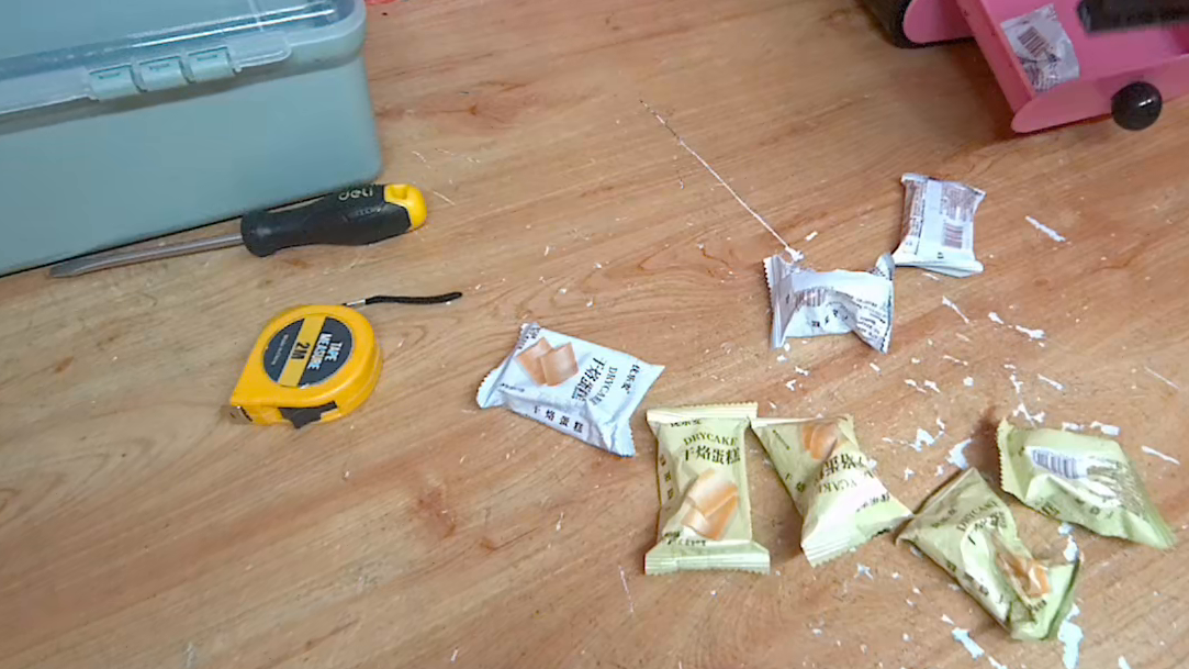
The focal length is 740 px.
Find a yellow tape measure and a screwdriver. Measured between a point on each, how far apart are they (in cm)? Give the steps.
Yellow tape measure: at (311, 372), depth ≈ 35.6 cm
Screwdriver: at (370, 212), depth ≈ 42.0 cm
Offset in the image plane ≈ 8.1 cm
Depth offset = 42.0 − 35.6 = 6.4 cm
Straight-line distance = √(offset in the image plane² + depth offset²) = √(8.1² + 6.4²) = 10.3 cm
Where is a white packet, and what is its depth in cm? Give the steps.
Location: (568, 381)
Edge pixels: (502, 363), (636, 409)
Span in the image = √((636 − 502)² + (409 − 363)²) = 142 px
Real span ≈ 7.4 cm
Distance = focal length × real span ÷ span in the image = 740 × 7.4 ÷ 142 = 38.6 cm
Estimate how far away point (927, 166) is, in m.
0.508
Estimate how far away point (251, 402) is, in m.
0.346
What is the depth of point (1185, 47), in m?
0.536
